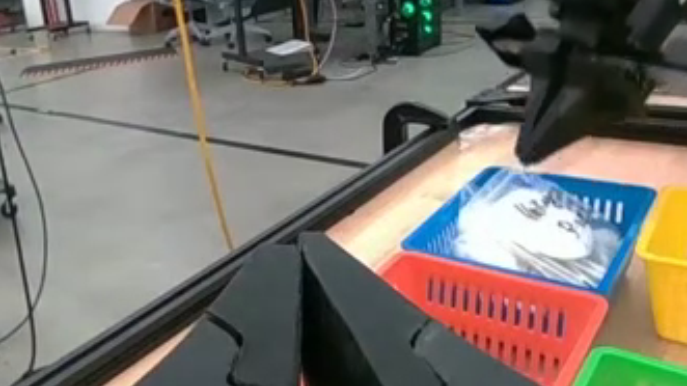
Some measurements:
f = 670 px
**What is the depth value of point (x=52, y=335)?
a. 1.11 m
b. 0.65 m
c. 1.89 m
d. 0.38 m**
c

**which of point (x=424, y=372) and point (x=596, y=140) does the camera see from farther away
a. point (x=424, y=372)
b. point (x=596, y=140)**
b

**How much larger is the depth of point (x=243, y=218) than that of point (x=50, y=289)?
a. 0.35 m
b. 0.54 m
c. 0.84 m
d. 0.22 m**
a

**Would you say point (x=86, y=185) lies more than 1 m from where the camera is?
a. No
b. Yes**
b

